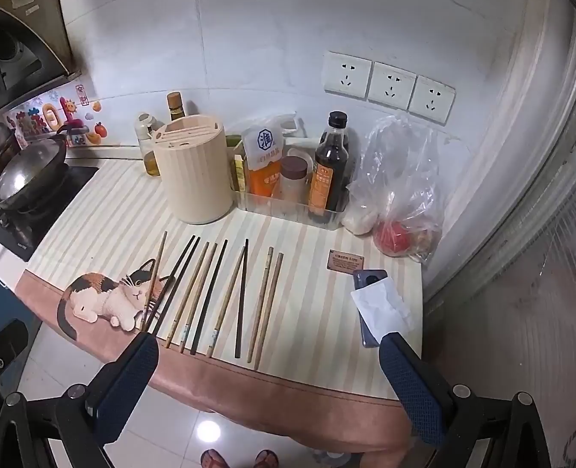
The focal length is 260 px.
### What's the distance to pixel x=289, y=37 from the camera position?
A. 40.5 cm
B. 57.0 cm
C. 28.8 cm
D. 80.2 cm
A. 40.5 cm

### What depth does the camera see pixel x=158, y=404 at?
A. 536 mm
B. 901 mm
B. 901 mm

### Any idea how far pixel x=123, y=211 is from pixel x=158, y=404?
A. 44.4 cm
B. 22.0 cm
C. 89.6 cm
C. 89.6 cm

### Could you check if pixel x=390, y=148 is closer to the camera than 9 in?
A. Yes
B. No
B. No

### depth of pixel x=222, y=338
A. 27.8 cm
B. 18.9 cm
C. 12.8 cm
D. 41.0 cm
D. 41.0 cm

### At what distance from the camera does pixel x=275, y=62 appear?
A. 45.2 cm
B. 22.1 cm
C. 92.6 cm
A. 45.2 cm

